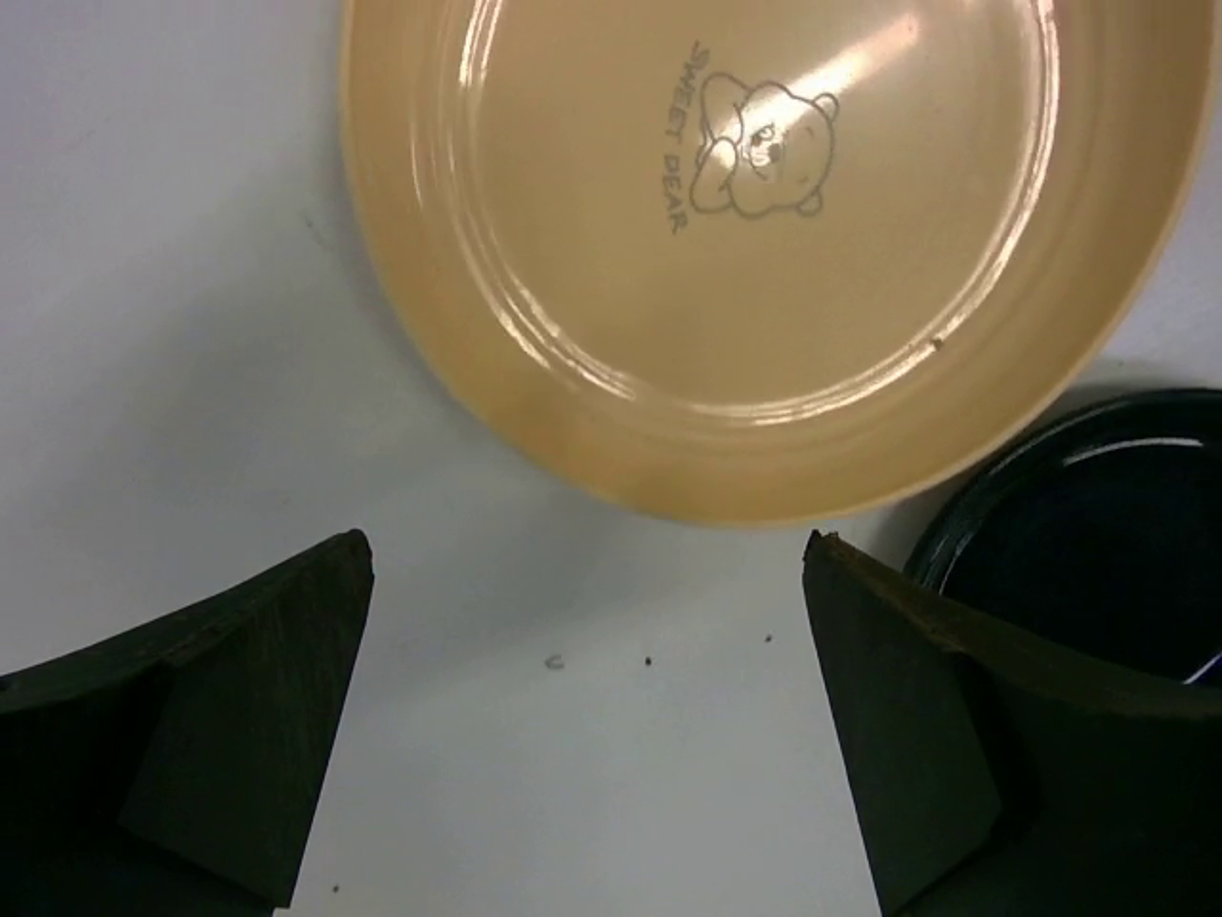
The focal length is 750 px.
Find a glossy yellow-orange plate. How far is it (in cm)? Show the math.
Position in the image: (764, 249)
Edge pixels: (375, 262), (1154, 262)
Span in pixels = 1154 - 375 = 779 px
Real span: about 19.0 cm
Depth = focal length * real span / span in pixels = 750 * 19.0 / 779 = 18.3 cm
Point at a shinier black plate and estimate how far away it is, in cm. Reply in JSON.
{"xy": [1089, 516], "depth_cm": 23.0}
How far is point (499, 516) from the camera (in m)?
0.23
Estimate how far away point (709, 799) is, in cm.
27.6
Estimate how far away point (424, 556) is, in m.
0.24
